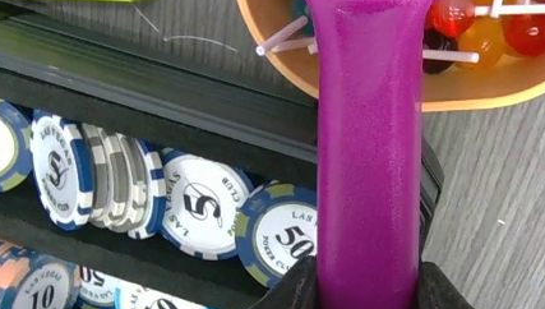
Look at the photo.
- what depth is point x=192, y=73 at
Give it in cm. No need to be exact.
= 19
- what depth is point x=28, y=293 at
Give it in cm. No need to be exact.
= 21
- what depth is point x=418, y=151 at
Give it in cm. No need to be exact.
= 11
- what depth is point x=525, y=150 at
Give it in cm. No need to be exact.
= 18
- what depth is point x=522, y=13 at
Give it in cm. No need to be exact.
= 15
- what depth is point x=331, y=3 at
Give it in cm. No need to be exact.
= 10
